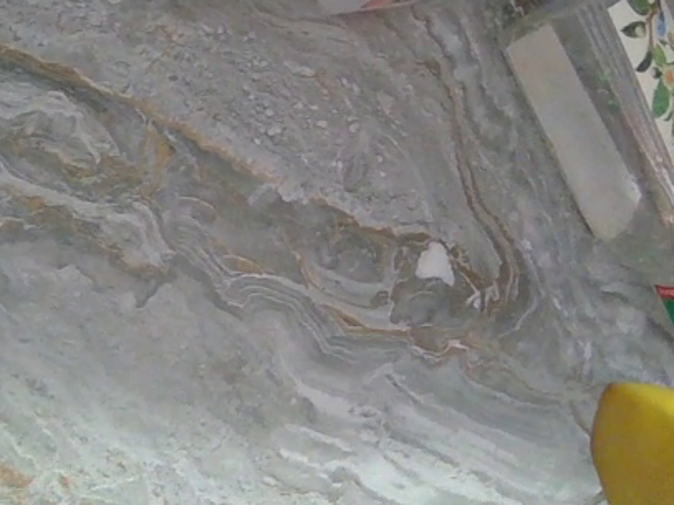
Based on the image, should the gripper go left or right to approach the bottle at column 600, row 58?
A) left
B) right

B

Does forward motion of 50 cm put the gripper's fingertips on the far side of the point level with the bottle?
A) Yes
B) No

A

